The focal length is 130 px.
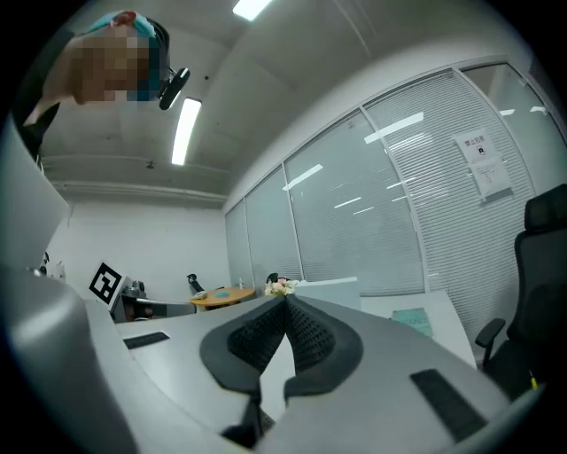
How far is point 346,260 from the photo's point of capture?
113.5cm

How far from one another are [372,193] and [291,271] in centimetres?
120.9

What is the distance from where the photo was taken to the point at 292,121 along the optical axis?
5.375 feet

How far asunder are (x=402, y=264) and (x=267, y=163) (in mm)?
2125

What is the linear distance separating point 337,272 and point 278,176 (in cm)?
144.1

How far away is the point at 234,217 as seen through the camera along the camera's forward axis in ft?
9.591

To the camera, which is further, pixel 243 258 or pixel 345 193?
pixel 243 258

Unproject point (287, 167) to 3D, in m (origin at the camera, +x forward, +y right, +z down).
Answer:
(1.717, 0.039, -0.827)

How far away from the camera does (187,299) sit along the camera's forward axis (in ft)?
8.067

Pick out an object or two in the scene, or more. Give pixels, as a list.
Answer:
- book (410, 322)
- box (328, 285)

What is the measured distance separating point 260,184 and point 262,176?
0.158 metres

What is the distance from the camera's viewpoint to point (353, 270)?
1083 mm

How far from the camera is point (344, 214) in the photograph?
3.838 ft

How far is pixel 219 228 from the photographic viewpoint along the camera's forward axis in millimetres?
3330

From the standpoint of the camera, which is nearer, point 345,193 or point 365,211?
point 365,211

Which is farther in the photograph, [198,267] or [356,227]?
[198,267]

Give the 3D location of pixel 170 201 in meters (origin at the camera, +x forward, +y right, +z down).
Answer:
(2.724, -2.837, -0.667)

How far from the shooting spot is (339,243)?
1.194 m
